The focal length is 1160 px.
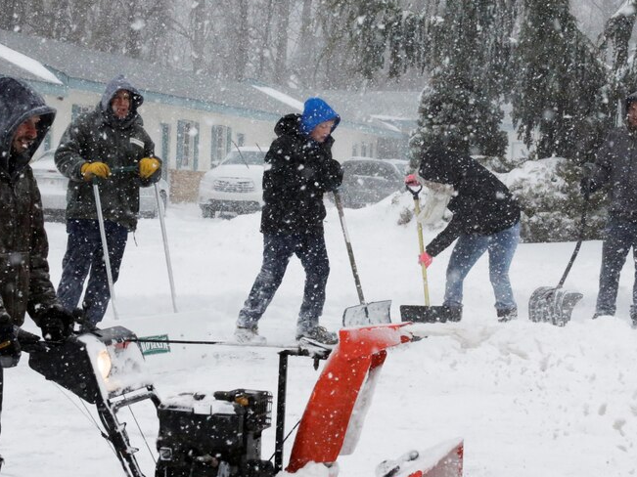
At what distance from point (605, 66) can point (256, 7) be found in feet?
143

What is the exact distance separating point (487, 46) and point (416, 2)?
4675 millimetres

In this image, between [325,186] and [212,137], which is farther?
[212,137]

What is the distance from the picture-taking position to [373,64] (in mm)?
19239

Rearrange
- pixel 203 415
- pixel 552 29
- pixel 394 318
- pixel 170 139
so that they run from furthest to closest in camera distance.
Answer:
pixel 170 139
pixel 552 29
pixel 394 318
pixel 203 415

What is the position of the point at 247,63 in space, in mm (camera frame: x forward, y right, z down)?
(60511, -3700, -9124)

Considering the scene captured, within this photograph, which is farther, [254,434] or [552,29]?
[552,29]

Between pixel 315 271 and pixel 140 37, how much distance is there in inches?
1745

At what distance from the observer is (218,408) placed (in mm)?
3568

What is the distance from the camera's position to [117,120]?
27.2 ft

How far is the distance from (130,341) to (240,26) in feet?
184

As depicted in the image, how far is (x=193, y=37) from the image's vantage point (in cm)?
6156

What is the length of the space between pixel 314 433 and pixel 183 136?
113 ft

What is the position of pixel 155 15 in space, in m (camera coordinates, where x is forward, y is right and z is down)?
(51.53, -7.19, -9.85)

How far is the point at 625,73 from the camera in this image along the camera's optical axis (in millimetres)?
17707

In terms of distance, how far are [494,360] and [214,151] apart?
1285 inches

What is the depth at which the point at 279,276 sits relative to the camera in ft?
28.9

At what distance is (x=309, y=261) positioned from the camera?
8.79 metres

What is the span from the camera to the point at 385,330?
3.75 meters

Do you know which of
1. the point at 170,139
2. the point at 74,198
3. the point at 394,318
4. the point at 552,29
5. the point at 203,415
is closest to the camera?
the point at 203,415

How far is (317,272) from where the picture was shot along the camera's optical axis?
28.9 feet

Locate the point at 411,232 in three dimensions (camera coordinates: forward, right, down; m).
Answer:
(16.65, 1.34, -0.09)

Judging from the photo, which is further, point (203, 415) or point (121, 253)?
point (121, 253)
